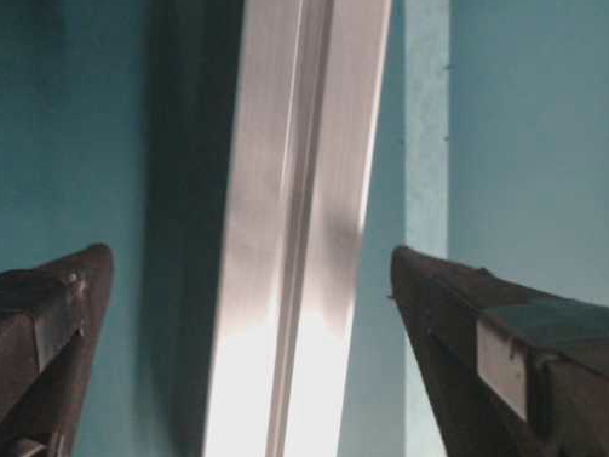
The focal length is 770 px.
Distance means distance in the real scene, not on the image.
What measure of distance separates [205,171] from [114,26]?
4.6 cm

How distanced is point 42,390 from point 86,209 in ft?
0.31

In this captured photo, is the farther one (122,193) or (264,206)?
(122,193)

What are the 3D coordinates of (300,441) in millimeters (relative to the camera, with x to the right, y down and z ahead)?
(-1, 48, 175)

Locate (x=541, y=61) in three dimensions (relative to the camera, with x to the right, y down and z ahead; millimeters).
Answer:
(64, -45, 211)

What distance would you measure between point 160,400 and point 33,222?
0.207ft

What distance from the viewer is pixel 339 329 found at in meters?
0.17

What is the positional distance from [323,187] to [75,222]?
87 mm

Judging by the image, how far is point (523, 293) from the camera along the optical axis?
0.12 meters

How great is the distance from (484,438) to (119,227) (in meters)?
0.13

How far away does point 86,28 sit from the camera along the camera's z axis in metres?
0.21

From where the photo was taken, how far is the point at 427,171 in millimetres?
215

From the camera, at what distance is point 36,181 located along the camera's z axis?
21.3 cm

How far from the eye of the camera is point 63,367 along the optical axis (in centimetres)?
13.2

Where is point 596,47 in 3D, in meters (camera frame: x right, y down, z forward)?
(0.079, -0.049, 0.210)

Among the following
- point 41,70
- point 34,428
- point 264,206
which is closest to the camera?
point 34,428

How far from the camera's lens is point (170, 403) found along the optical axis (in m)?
0.22

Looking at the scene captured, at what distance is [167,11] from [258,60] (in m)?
0.06

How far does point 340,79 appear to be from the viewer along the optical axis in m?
0.16

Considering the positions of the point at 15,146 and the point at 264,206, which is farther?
the point at 15,146

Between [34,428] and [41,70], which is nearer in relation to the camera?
[34,428]

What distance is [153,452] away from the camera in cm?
22.6

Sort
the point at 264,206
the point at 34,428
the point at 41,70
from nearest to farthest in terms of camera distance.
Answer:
1. the point at 34,428
2. the point at 264,206
3. the point at 41,70
